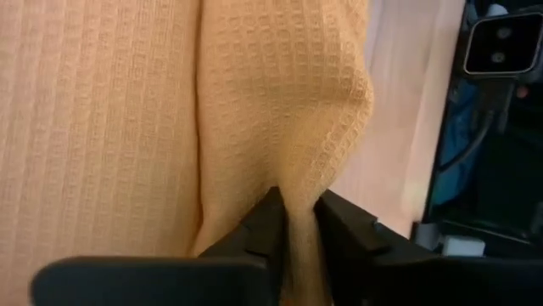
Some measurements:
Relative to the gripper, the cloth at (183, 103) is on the left.
